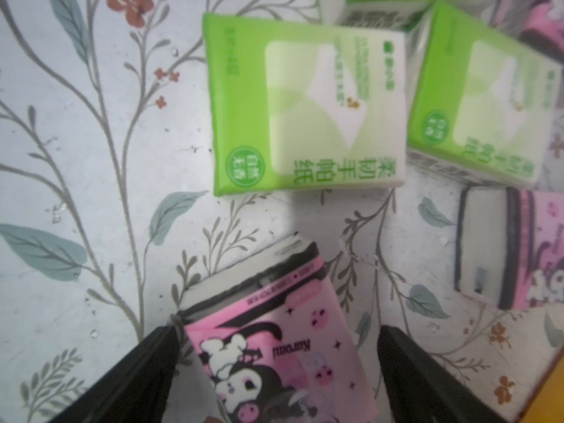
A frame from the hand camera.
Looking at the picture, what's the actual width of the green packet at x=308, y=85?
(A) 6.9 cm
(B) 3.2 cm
A

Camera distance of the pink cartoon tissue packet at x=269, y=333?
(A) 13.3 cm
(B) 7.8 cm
B

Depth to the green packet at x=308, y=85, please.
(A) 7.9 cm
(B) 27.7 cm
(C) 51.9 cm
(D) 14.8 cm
A

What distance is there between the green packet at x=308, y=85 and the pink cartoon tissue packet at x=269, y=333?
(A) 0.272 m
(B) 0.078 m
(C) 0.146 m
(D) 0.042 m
B

